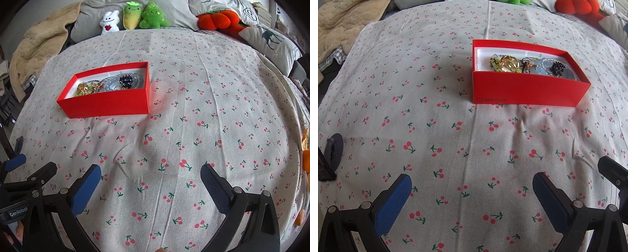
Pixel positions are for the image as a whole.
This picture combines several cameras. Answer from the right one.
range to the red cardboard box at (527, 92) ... 180 millimeters
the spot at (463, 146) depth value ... 167 millimeters
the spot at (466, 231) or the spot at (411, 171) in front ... The spot at (466, 231)
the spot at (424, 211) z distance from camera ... 127 millimeters
